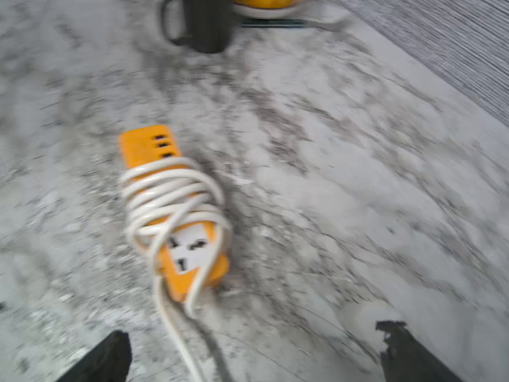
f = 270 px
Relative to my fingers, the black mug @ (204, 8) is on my left.
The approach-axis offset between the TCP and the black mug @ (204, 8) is 38.0 centimeters.
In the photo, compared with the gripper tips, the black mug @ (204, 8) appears higher.
